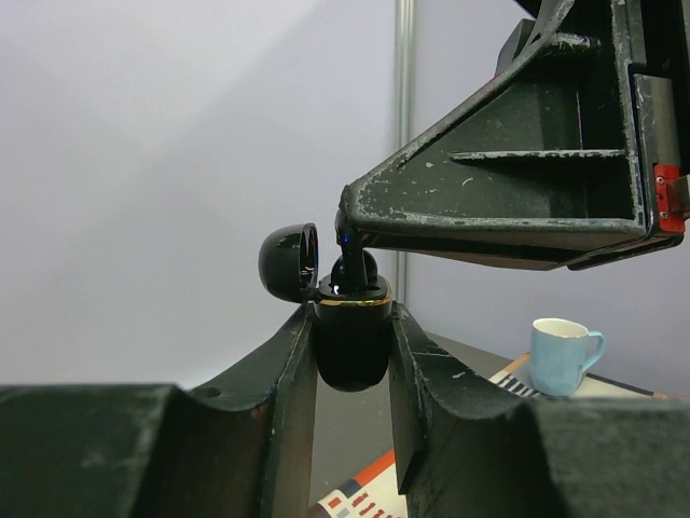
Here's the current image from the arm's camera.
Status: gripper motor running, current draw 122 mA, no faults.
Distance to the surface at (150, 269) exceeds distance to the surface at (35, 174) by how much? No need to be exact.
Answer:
12 centimetres
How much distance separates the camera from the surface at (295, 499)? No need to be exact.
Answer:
9 centimetres
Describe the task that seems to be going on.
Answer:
Handling a small black case with its lid open
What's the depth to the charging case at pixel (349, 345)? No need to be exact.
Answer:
12 centimetres
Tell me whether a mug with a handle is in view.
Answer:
Yes, there is a mug with a handle on the right.
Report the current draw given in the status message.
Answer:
The current draw is 122 mA.
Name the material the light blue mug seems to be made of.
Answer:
Glazed ceramic
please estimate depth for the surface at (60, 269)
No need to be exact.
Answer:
59 centimetres
